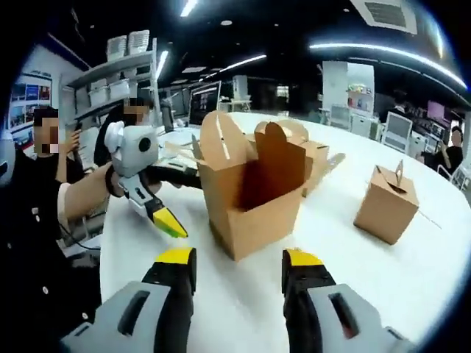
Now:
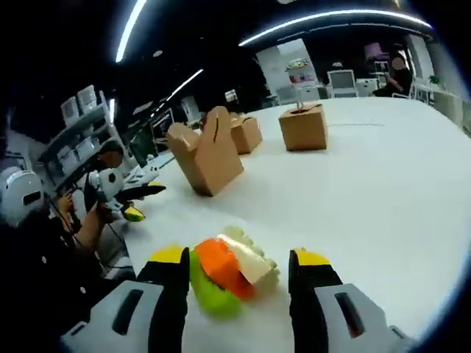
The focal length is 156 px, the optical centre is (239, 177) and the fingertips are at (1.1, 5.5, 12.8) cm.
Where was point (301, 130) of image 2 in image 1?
[386, 212]
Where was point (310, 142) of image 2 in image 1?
[384, 230]
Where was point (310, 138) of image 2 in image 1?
[388, 226]
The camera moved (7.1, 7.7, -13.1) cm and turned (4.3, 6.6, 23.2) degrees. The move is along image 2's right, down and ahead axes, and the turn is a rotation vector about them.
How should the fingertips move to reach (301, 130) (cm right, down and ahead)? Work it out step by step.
In image 1: (386, 212)
Lens distortion: too large to triangulate
Estimated depth ≈ 29.8 cm
Right of the camera ≈ 13.1 cm
Down from the camera ≈ -9.8 cm
From the fingertips = (right, down, depth) − fingertips = (13.1, -9.8, 29.8) − (1.1, 5.5, 12.8) = (12.0, -15.3, 17.0) cm
Between the fingers? no
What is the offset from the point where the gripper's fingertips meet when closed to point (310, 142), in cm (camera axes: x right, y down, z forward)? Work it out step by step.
In image 1: (384, 230)
Lens distortion: too large to triangulate
Estimated depth ≈ 30.2 cm
Right of the camera ≈ 15.2 cm
Down from the camera ≈ -7.5 cm
From the fingertips = (right, down, depth) − fingertips = (15.2, -7.5, 30.2) − (1.1, 5.5, 12.8) = (14.1, -13.0, 17.4) cm
Between the fingers? no
